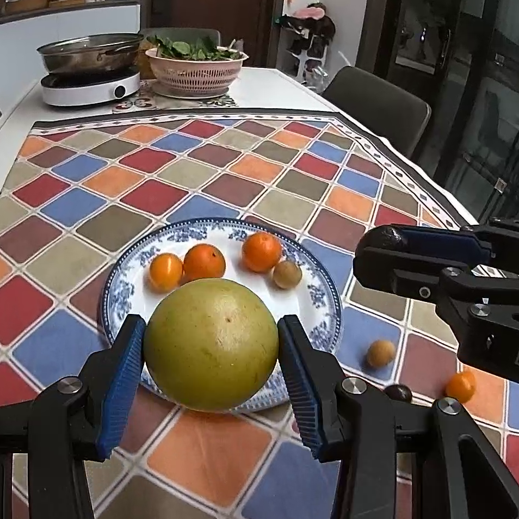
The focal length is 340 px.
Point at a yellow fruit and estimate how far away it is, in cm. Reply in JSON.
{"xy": [210, 345], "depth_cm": 9.1}
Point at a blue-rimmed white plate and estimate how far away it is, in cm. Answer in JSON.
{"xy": [313, 301], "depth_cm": 30.3}
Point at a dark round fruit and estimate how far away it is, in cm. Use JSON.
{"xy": [397, 391], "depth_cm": 21.4}
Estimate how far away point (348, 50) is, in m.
1.71
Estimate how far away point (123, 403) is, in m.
0.08
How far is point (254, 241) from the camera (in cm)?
32.5
